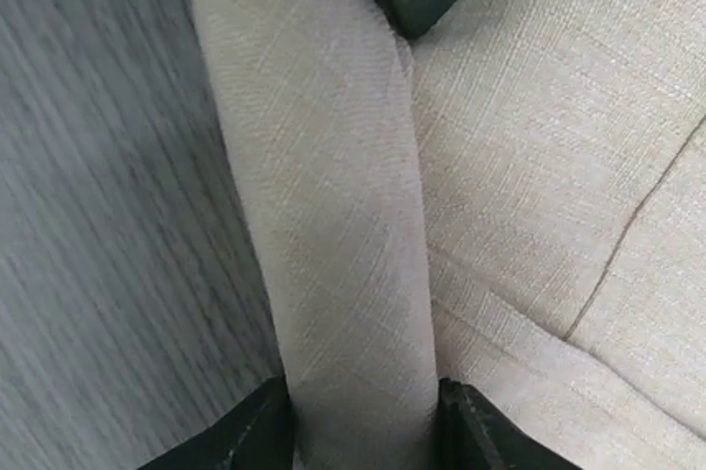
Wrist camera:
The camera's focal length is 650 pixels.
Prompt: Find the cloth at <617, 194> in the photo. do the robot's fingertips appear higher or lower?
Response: lower

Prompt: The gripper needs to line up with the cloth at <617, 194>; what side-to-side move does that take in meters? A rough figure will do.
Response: 0.06 m right

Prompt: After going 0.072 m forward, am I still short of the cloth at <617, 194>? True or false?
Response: false

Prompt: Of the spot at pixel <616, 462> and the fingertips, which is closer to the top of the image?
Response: the fingertips

